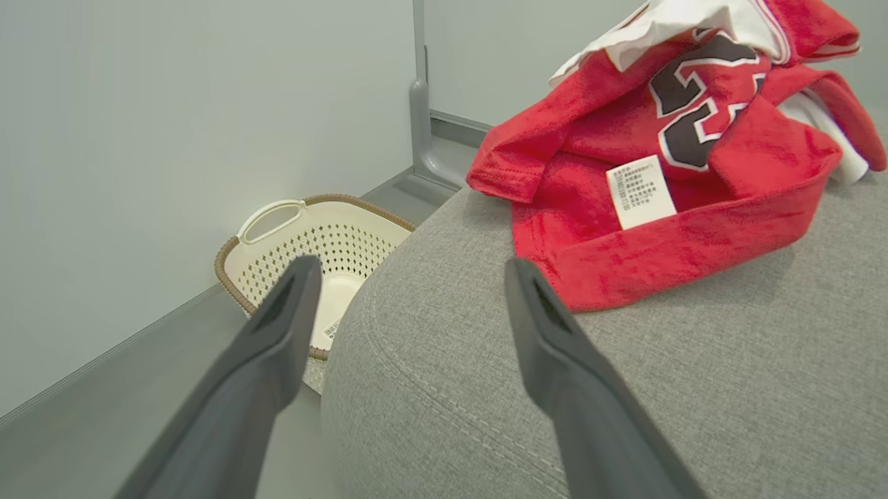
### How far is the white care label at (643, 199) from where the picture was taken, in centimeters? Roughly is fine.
The camera is 23 centimeters from the white care label at (643, 199).

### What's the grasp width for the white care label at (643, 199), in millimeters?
Best guess: 26 millimeters.

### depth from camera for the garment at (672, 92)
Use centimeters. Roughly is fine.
Around 24 centimeters.

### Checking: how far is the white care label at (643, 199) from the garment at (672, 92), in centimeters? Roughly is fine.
About 7 centimeters apart.

